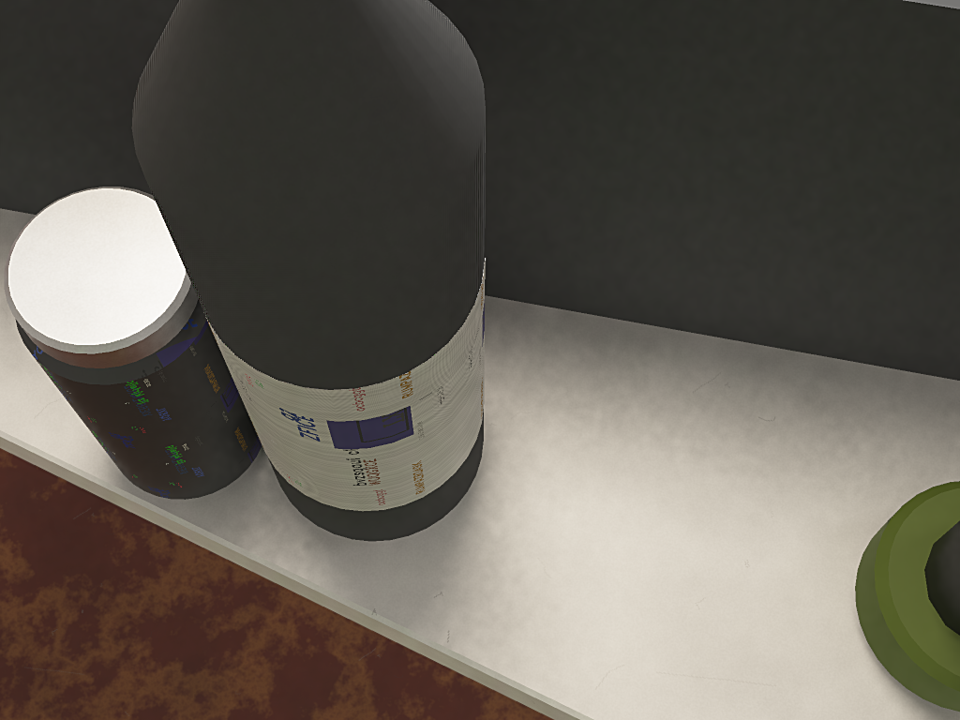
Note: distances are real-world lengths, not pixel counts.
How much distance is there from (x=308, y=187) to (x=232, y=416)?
20.4 centimetres

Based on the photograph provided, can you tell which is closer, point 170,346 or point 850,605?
point 170,346

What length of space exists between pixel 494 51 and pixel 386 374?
112 mm

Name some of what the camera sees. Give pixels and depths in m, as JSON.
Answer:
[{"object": "jar", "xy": [129, 341], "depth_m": 0.395}]

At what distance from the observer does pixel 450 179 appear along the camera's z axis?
1.014 feet

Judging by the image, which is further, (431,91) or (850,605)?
(850,605)

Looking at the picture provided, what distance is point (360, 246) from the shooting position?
0.994 ft

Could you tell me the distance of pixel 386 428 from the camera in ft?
1.336

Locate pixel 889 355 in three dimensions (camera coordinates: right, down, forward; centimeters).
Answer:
(17.0, -0.2, 53.6)

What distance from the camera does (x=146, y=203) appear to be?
16.30 inches

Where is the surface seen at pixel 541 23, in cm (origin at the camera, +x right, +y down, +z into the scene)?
(1.9, -10.2, 39.0)

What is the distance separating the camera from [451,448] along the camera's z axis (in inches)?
18.05

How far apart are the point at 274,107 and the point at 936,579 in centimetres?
30.8

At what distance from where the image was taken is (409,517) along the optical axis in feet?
1.623

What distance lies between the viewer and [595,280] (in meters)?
0.528

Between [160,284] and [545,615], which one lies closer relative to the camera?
[160,284]

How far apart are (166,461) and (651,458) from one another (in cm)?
19.4

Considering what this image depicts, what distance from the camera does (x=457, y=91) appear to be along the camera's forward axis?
0.308 metres
